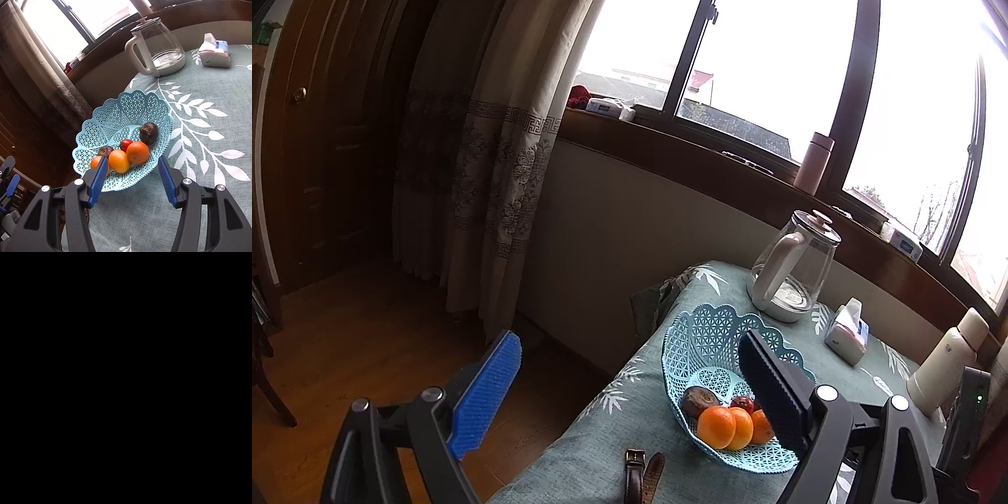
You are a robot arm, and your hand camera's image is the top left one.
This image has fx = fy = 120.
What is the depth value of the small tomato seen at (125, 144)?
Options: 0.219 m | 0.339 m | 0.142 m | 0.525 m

0.219 m

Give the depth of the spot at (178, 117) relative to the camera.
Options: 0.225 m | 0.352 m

0.225 m

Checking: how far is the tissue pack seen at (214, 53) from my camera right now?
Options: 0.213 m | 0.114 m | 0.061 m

0.213 m

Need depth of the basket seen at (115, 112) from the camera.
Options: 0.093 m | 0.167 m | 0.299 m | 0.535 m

0.299 m

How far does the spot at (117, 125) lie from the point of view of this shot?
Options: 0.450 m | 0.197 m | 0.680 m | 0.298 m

0.298 m

